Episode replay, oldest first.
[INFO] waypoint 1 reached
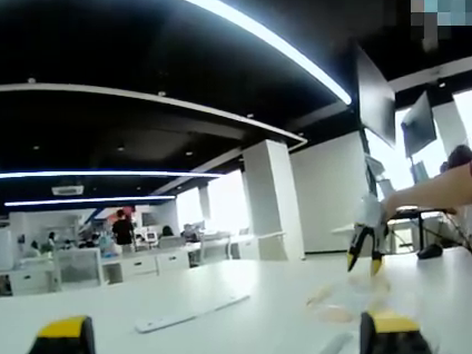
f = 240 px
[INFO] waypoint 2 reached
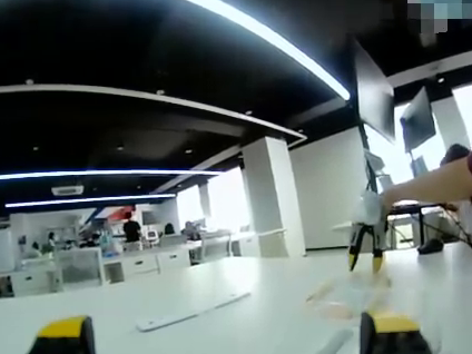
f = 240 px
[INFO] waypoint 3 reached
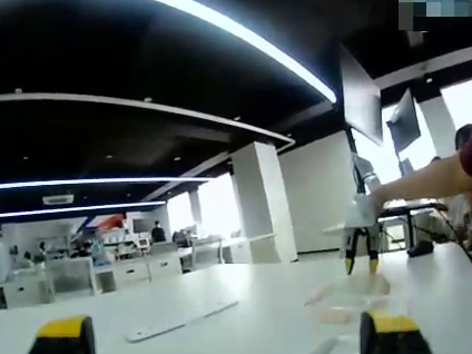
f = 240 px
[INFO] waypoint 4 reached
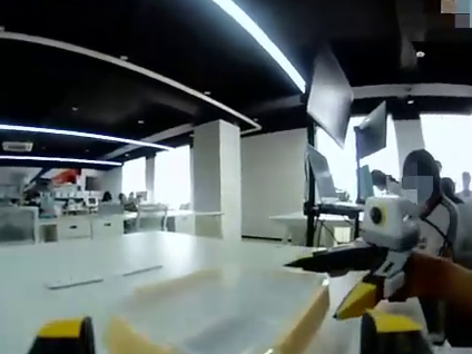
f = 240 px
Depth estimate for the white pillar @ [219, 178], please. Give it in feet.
15.0 ft
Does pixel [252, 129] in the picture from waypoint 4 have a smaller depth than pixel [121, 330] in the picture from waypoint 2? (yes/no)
no
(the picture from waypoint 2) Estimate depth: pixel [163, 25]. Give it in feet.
7.0 ft
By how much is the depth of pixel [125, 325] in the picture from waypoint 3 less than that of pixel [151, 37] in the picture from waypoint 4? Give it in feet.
6.5 ft
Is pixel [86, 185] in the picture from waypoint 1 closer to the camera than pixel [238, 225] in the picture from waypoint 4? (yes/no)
no
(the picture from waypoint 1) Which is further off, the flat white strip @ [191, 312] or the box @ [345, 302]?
the flat white strip
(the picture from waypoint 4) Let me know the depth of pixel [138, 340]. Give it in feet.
0.3 ft
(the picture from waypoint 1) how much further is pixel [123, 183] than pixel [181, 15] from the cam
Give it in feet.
14.3 ft
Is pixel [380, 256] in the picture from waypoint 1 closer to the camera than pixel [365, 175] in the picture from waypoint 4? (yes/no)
yes
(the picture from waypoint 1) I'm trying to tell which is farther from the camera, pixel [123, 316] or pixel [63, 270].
pixel [63, 270]
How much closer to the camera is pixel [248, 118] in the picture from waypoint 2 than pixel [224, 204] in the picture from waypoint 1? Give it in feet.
6.9 ft
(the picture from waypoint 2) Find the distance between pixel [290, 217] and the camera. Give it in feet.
15.7 ft
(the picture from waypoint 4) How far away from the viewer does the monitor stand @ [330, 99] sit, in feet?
3.1 ft
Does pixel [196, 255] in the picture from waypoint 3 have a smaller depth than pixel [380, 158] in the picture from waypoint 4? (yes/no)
yes
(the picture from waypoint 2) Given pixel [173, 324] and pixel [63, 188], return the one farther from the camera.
pixel [63, 188]
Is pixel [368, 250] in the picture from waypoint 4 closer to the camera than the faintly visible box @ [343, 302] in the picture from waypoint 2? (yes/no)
yes
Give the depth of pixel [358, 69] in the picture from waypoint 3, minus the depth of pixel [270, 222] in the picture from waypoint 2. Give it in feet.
-13.0 ft
